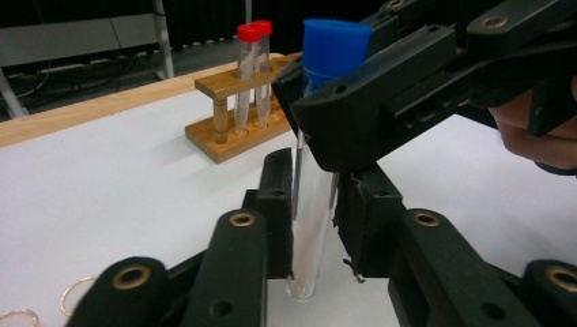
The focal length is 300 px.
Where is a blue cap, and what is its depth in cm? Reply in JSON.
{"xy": [335, 45], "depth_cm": 5.5}
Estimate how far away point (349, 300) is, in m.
0.220
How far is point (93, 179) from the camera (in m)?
0.290
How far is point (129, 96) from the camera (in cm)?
46.5
